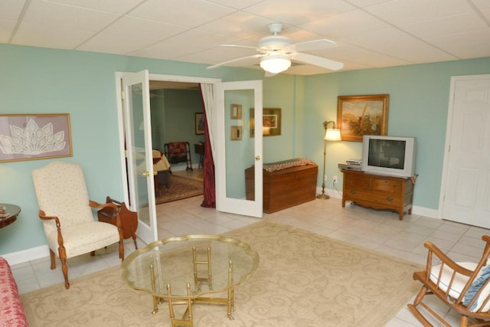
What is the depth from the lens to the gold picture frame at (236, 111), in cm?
500.4
